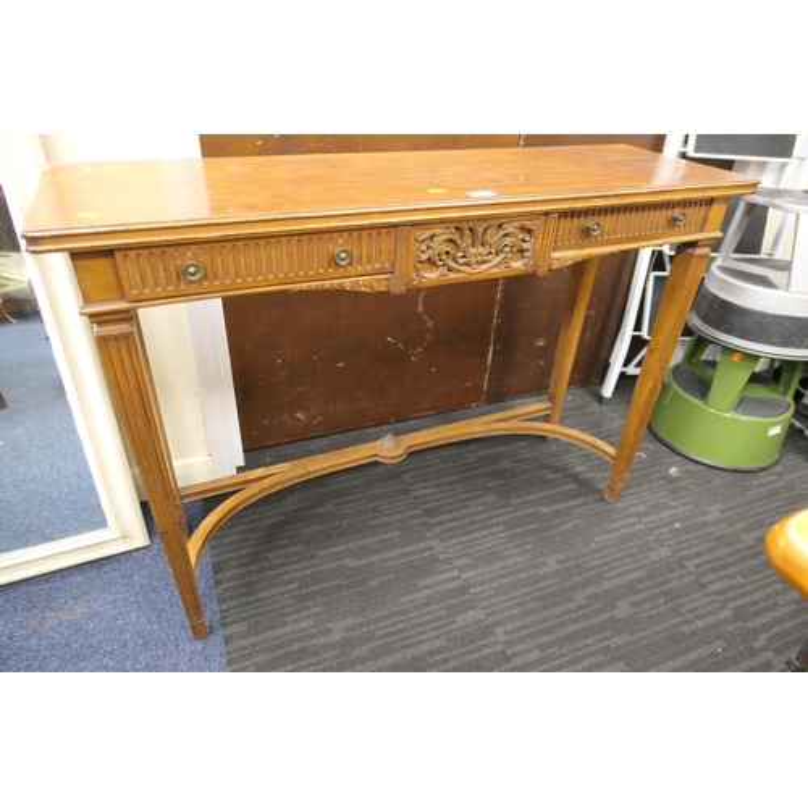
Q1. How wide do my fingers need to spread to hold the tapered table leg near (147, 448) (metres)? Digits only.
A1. 0.06

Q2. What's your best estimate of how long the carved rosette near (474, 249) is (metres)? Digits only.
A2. 0.21

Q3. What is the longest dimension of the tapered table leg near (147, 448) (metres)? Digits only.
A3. 0.55

